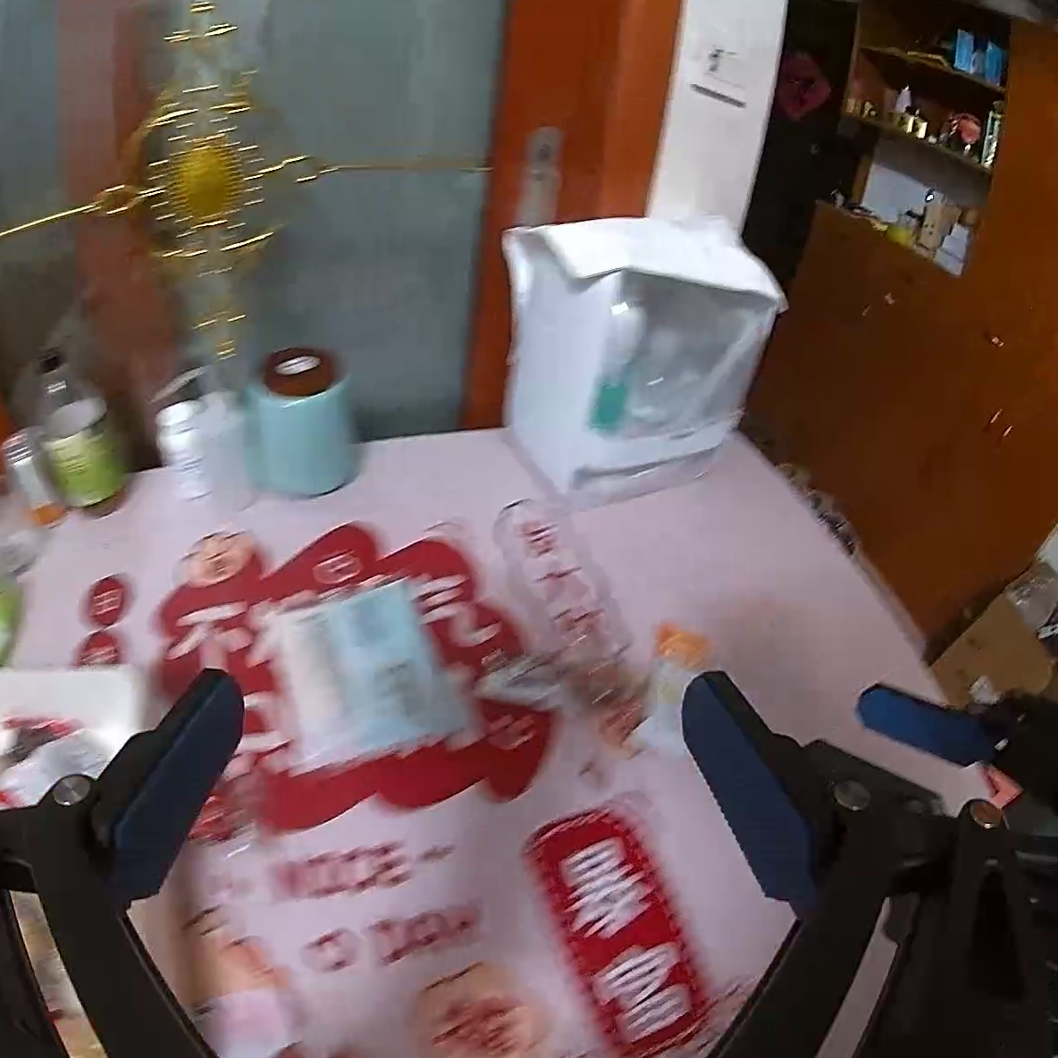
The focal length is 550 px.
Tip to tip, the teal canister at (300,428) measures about 16 cm.
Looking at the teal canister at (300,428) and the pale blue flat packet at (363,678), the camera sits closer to the pale blue flat packet.
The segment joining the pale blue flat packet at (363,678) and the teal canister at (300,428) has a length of 25 cm.
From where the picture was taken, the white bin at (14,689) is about 31 cm away.
